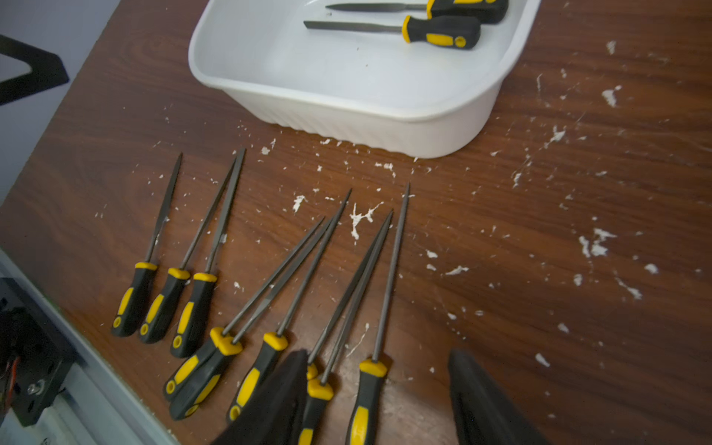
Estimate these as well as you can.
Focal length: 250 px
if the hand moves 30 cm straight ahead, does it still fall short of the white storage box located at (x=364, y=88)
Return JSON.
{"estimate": false}
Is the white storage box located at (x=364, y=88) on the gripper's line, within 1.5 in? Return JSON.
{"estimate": false}
